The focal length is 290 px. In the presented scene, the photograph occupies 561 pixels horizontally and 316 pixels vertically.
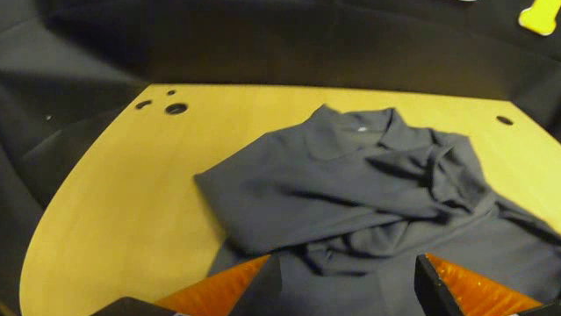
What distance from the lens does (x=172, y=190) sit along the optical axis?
1.337 ft

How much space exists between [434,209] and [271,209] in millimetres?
192

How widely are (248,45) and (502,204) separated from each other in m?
0.620

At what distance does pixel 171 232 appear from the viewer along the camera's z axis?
0.339 metres

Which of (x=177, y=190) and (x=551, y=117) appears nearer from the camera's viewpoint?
(x=177, y=190)

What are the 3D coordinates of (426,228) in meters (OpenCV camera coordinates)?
(0.166, 0.099, 0.289)

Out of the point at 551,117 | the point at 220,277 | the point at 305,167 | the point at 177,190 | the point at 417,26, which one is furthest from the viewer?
the point at 551,117

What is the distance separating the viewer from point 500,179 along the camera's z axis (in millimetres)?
410

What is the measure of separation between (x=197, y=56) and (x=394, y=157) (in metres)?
0.517

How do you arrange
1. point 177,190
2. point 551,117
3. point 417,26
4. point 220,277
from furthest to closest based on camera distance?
point 551,117
point 417,26
point 177,190
point 220,277

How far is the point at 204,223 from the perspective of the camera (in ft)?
1.156

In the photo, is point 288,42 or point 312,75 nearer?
point 288,42

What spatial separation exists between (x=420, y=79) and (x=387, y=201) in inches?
19.46

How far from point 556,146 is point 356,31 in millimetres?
646

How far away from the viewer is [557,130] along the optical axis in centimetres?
58.4

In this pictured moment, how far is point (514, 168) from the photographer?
0.431m

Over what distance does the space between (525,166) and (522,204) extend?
5.84 inches

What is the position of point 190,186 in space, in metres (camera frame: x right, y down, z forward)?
(-0.138, 0.050, 0.412)

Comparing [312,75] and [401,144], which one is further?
[312,75]

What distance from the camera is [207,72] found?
0.662m

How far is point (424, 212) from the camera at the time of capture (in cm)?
28.2

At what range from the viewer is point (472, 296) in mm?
81

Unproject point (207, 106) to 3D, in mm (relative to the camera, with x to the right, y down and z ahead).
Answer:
(-172, -128, 624)
